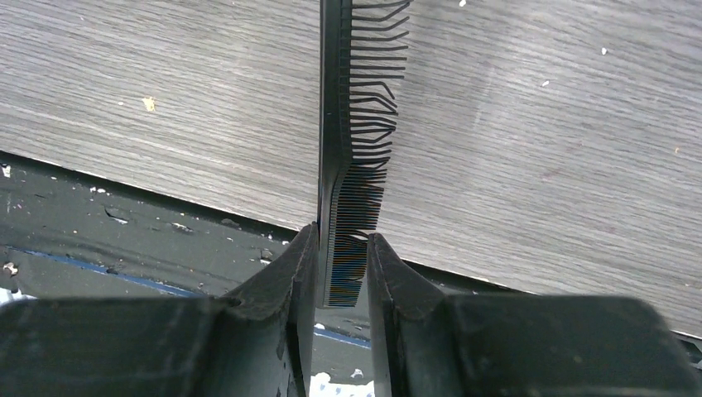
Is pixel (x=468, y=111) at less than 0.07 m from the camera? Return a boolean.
False
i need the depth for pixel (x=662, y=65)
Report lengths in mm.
About 145 mm.
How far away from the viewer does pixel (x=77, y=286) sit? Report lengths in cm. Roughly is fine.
24 cm, roughly.
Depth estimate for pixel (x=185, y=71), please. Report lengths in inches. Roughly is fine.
Approximately 7 in.
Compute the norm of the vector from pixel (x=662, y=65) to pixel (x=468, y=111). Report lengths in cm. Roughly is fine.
They're about 8 cm apart.
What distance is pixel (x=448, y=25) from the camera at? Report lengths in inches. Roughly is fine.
Around 6 in.
